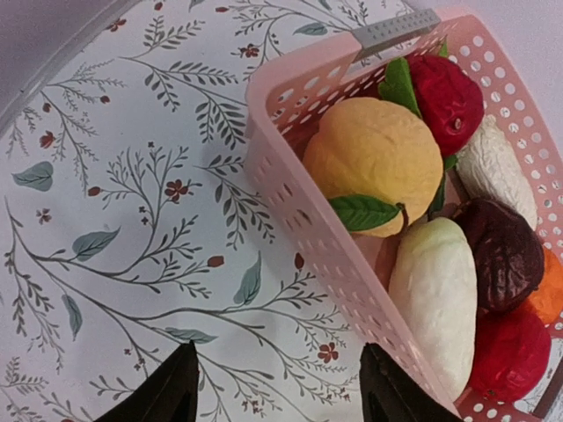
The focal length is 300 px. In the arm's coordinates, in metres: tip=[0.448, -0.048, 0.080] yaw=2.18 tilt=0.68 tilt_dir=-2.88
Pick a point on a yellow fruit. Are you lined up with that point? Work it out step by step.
Yellow fruit: at (373, 162)
Going straight down, the gripper lands at: (245, 319)
Gap right in the picture ≈ 0.044 m
Gap up in the picture ≈ 0.075 m
Picture right, in the arm's axes = (cos(yaw), sin(yaw)) = (cos(2.18), sin(2.18)) = (-0.572, 0.820)
Picture up, in the arm's axes = (-sin(yaw), cos(yaw)) = (-0.820, -0.572)
Move = gap right · picture right + gap up · picture up = 0.044 · (-0.572, 0.820) + 0.075 · (-0.820, -0.572) = (-0.087, -0.007) m
Goal = tip + move = (0.448, -0.048) + (-0.087, -0.007) = (0.361, -0.055) m
Length of the move = √((-0.087)² + (-0.007)²) = 0.087 m
Lined up (within 0.02 m)? 0.087 ≥ 0.02, so no
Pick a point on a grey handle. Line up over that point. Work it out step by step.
Grey handle: at (396, 31)
Going straight down, the gripper lands at: (245, 319)
Gap right in the picture ≈ 0.059 m
Gap up in the picture ≈ 0.144 m
Picture right, in the arm's axes = (cos(yaw), sin(yaw)) = (cos(2.18), sin(2.18)) = (-0.572, 0.820)
Picture up, in the arm's axes = (-sin(yaw), cos(yaw)) = (-0.820, -0.572)
Move = gap right · picture right + gap up · picture up = 0.059 · (-0.572, 0.820) + 0.144 · (-0.820, -0.572) = (-0.152, -0.034) m
Goal = tip + move = (0.448, -0.048) + (-0.152, -0.034) = (0.296, -0.082) m
Length of the move = √((-0.152)² + (-0.034)²) = 0.156 m
Lined up before moving (within 0.02 m)? 0.156 ≥ 0.02, so no
